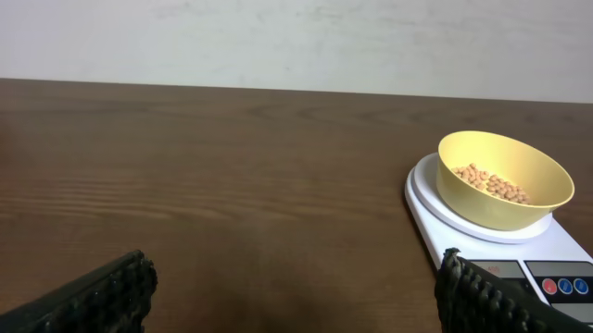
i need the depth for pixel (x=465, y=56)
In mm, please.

Roughly 586 mm from the viewpoint.

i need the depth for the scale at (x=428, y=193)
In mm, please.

Roughly 320 mm from the viewpoint.

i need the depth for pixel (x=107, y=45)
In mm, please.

Roughly 535 mm from the viewpoint.

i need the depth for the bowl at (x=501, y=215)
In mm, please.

Roughly 261 mm from the viewpoint.

